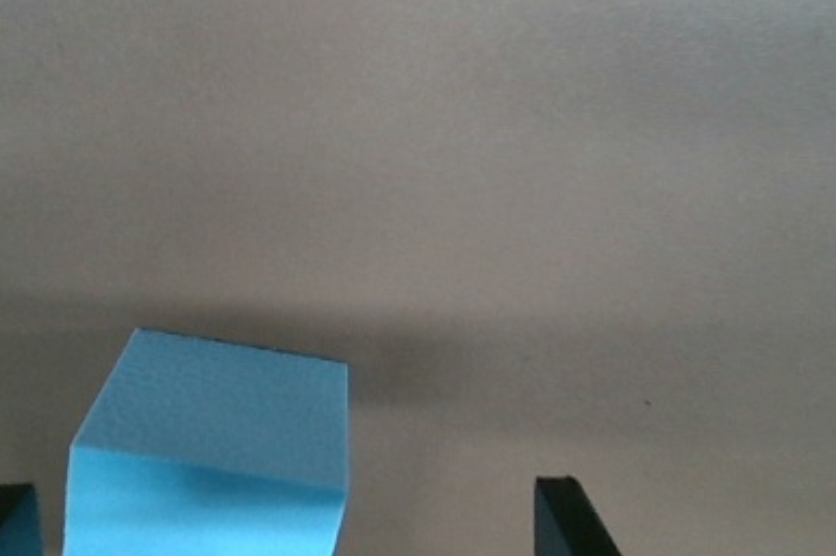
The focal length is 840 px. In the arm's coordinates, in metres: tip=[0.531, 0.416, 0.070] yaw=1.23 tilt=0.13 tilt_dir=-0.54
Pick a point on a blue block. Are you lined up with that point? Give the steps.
Blue block: pixel (205, 533)
Going straight down, the gripper lands at: (294, 456)
Offset right in the image ≈ -0.017 m
Offset up in the image ≈ -0.011 m
Image right, in the arm's axes = (cos(yaw), sin(yaw)) = (cos(1.23), sin(1.23)) = (0.334, 0.942)
Image up, in the arm's axes = (-sin(yaw), cos(yaw)) = (-0.942, 0.334)
Move = offset right × image right + offset up × image up = -0.017 × (0.334, 0.942) + (-0.011) × (-0.942, 0.334) = (0.005, -0.020) m
New position = tip + move = (0.531, 0.416) + (0.005, -0.020) = (0.536, 0.396) m
Distance to move = √(0.005² + (-0.020)²) = 0.021 m
Lined up (within 0.02 m)? 0.021 ≥ 0.02, so no
